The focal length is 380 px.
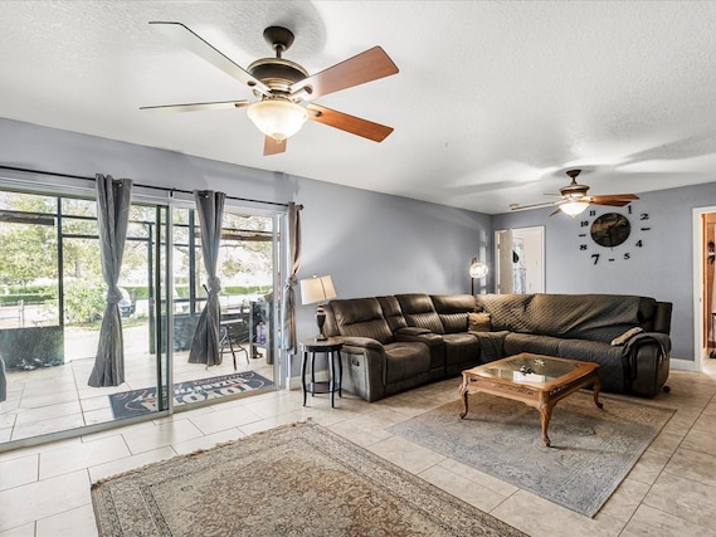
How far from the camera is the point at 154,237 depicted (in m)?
3.77

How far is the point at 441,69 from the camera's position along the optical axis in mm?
2251

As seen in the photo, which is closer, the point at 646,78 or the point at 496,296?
the point at 646,78

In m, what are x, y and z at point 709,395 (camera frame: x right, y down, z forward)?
(3.77, 1.37, 4.02)

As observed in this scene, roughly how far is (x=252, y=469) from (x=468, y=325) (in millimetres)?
4083

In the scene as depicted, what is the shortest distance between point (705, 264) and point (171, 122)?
8.33m

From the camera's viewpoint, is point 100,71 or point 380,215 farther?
point 380,215

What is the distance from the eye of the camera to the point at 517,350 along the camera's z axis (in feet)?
16.4

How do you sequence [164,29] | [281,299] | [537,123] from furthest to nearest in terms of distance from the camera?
[281,299]
[537,123]
[164,29]

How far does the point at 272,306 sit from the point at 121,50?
306 cm

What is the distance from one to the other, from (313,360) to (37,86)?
3255 millimetres

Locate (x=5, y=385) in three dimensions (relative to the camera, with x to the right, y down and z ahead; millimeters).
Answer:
(-2689, 894, 2961)

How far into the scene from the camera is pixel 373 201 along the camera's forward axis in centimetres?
548

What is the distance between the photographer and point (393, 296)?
544 centimetres

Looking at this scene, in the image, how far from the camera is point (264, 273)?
4576 mm

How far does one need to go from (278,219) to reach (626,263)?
5.14 m

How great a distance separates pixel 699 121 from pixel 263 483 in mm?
4189

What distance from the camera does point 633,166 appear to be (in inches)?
166

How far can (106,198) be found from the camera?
11.0 feet

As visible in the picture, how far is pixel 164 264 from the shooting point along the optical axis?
3.80m

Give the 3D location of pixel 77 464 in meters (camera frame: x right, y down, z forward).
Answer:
(-2.01, 1.41, 2.77)

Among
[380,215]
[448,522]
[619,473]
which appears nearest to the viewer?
[448,522]

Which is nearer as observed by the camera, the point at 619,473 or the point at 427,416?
the point at 619,473
